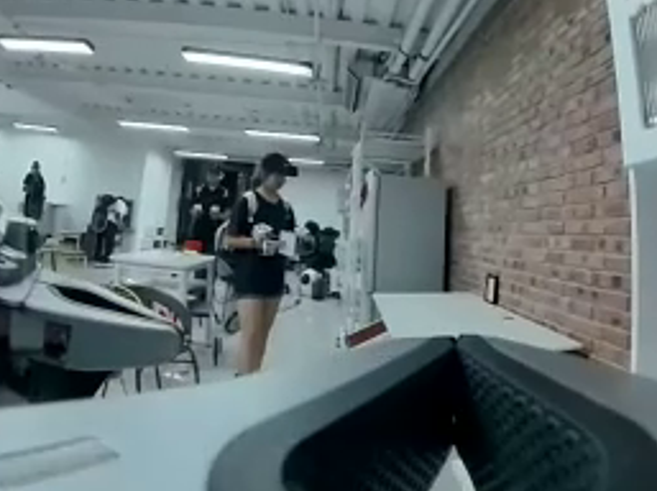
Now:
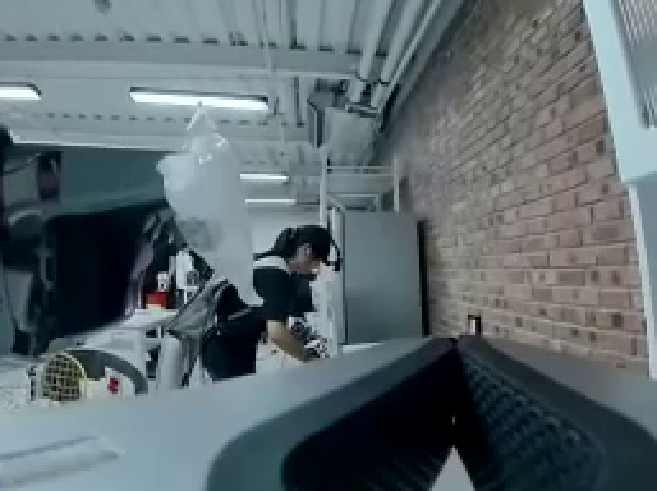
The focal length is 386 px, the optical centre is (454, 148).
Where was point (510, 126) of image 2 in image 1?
[540, 110]
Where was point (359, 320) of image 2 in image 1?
[385, 274]
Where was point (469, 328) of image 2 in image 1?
[486, 291]
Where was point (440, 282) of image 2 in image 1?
[464, 244]
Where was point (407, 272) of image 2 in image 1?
[433, 234]
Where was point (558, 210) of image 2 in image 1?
[576, 187]
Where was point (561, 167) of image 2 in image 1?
[582, 150]
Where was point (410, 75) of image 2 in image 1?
[448, 52]
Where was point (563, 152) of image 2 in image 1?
[585, 136]
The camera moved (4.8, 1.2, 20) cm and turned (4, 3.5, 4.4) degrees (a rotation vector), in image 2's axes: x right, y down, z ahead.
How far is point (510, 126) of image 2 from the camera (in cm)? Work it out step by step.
Same point in image 1: (540, 110)
Lens distortion: small
With the camera's turn undone = (540, 110) rotated by (-4, -3.5, -4.4) degrees = (513, 132)
Parallax in y = 132 - 126 = 6 px, too small to triangulate
Depth ≈ 145.2 cm
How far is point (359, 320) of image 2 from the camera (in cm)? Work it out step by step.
Same point in image 1: (385, 274)
Lens distortion: too large to triangulate
Depth ≈ 210.3 cm
